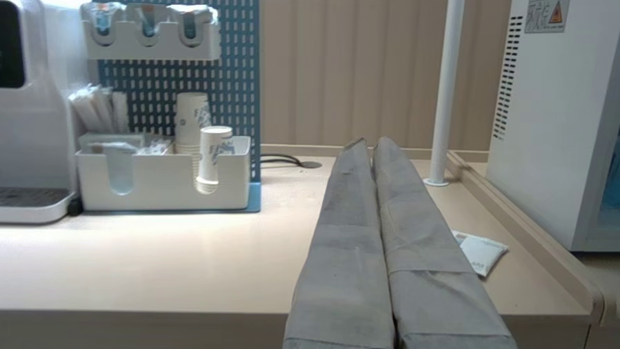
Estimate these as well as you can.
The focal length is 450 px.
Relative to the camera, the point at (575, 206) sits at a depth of 63 cm.
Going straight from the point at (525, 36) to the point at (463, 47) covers 32 cm.
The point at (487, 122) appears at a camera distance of 115 cm.
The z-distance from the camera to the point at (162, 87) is 86 cm.
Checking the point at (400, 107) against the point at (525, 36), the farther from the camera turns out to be the point at (400, 107).
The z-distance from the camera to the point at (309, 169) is 105 cm.
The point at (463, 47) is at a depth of 109 cm.
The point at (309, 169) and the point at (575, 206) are 57 cm apart.
